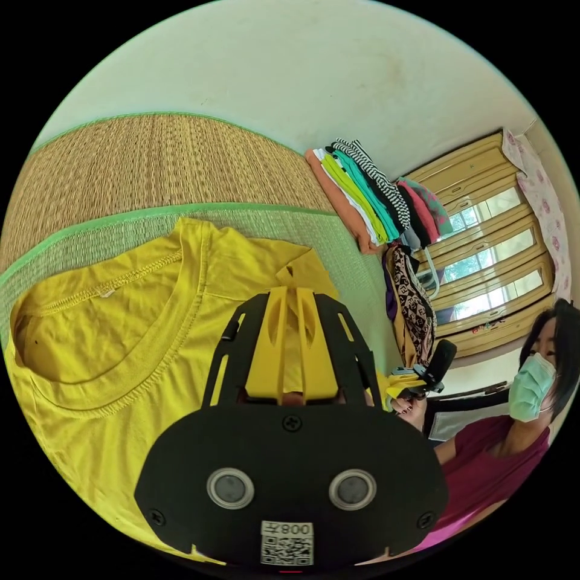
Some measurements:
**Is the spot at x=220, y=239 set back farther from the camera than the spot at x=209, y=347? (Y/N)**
Y.

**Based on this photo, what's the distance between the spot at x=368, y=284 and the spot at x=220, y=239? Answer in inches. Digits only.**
18.5

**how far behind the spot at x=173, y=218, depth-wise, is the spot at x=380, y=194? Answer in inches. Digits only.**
10.2

